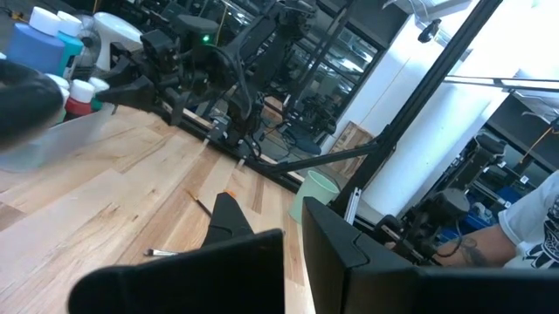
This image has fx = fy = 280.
Please report the distance between the lens and point [353, 233]. (Unit: metres) Leave out the unit. Answer: 0.088
1.6 meters: is point [515, 73] farther than that from the camera? Answer: Yes
camera to point [107, 246] distance pls
(Unit: metres) Leave out the unit. Answer: 0.313
Tell me the distance from the viewpoint to point [286, 259]. (Unit: metres) Leave out the unit. Answer: 0.490
Which is the more faraway one, point [195, 171] or point [440, 41]? Answer: point [440, 41]
Give me the depth of point [386, 78]. (Unit: metres) Leave out the unit. Answer: 3.900
